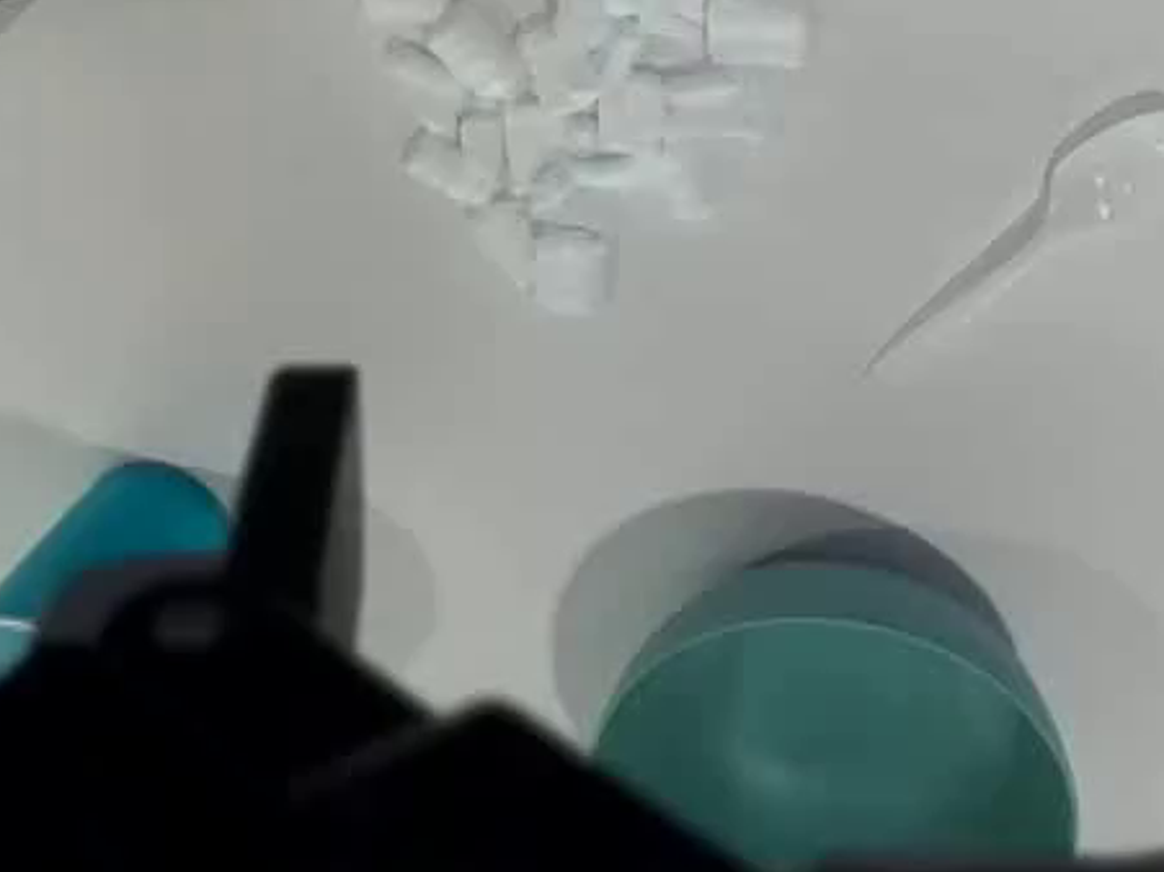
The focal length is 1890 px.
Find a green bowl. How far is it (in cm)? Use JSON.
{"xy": [834, 731], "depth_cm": 72.3}
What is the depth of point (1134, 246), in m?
0.610
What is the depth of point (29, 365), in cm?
72.7
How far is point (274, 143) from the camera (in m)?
0.659
